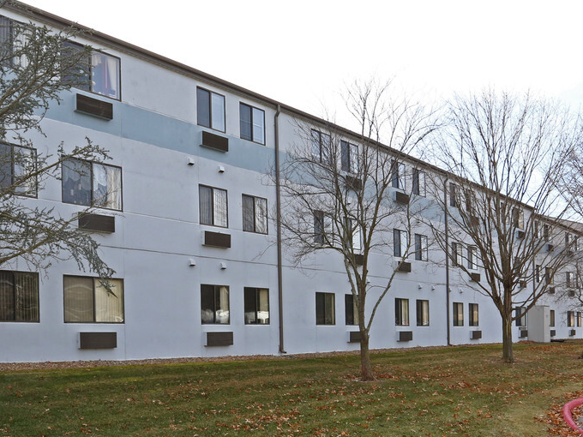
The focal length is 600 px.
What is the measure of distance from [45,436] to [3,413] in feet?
5.82

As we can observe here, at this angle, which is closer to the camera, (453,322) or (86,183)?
(86,183)

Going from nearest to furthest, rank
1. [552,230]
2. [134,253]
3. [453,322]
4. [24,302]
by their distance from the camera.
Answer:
[24,302] → [134,253] → [552,230] → [453,322]

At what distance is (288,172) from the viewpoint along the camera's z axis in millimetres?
25909

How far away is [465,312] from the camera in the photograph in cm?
3824

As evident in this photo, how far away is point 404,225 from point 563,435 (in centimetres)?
2181

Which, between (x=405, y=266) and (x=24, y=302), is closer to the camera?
(x=24, y=302)

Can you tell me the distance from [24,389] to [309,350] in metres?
14.8

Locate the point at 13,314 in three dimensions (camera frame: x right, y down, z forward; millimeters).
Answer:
(-7870, 2700, 16280)

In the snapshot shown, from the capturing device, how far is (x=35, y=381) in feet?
44.4

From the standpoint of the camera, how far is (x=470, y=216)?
22464 mm

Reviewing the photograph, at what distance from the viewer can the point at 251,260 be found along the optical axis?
2390 centimetres

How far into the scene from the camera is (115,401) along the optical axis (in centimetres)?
1224

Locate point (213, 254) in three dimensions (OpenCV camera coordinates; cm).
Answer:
(-295, 140, 2236)

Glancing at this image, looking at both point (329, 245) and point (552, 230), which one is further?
point (552, 230)

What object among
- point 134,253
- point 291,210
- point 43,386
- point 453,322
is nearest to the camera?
point 43,386

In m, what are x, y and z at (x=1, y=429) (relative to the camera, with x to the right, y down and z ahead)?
(-4.78, 3.48, 9.33)

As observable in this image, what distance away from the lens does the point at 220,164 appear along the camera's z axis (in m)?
23.2

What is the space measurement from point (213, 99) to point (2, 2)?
490 inches

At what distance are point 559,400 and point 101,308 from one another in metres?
13.4

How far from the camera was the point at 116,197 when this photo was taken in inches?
763

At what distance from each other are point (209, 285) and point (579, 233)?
15.5 meters

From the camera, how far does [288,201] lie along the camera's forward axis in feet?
81.8
